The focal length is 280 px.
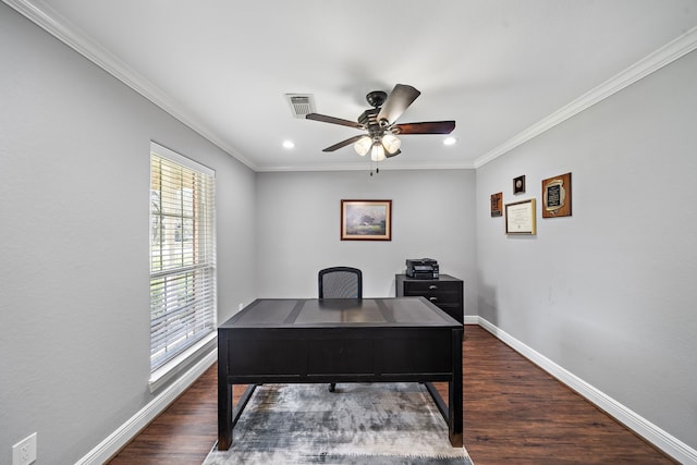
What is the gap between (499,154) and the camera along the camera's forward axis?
11.8 ft

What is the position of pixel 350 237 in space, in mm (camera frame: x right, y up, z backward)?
(26, -85, -4320)

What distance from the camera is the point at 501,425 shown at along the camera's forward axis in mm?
1989

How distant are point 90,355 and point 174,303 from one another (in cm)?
87

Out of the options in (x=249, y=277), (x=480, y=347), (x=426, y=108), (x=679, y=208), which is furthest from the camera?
(x=249, y=277)

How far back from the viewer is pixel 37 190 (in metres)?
1.34

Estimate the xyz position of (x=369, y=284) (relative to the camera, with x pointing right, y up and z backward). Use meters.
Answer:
(0.33, -0.82, -4.32)

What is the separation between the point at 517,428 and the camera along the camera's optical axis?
1.95 metres

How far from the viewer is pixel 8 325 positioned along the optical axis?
1.22 m

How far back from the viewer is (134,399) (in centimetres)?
191

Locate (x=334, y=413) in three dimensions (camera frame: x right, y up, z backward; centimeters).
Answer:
(-10, -139, -212)

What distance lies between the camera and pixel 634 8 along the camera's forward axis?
135cm

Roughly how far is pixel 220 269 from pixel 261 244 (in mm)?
1202

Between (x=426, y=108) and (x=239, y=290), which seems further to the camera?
(x=239, y=290)

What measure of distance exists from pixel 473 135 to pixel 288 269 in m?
3.15

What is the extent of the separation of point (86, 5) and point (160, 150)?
1.02m

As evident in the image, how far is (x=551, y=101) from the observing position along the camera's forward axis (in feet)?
7.57

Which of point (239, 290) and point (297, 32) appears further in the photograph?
point (239, 290)

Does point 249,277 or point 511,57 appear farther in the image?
point 249,277

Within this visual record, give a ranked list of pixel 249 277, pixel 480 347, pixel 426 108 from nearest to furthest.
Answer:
pixel 426 108
pixel 480 347
pixel 249 277

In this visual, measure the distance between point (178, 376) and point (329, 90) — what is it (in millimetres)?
2678

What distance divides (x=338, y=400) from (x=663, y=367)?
86.9 inches

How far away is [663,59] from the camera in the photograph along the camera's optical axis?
1.69m
